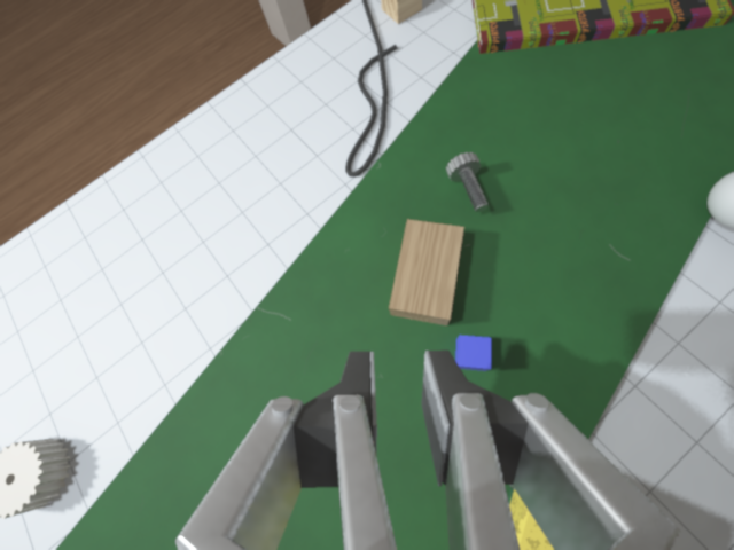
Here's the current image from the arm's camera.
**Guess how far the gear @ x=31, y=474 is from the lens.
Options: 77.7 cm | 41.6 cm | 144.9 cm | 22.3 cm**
22.3 cm

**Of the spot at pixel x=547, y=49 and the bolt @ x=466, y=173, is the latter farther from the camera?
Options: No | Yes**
No

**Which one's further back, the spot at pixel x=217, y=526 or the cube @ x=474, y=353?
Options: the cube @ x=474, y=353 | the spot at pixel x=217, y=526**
the cube @ x=474, y=353

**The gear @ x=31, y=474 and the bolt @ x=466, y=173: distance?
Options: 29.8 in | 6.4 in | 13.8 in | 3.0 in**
13.8 in

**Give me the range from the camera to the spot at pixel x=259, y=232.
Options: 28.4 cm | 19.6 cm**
28.4 cm

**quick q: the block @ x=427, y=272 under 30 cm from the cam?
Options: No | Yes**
Yes

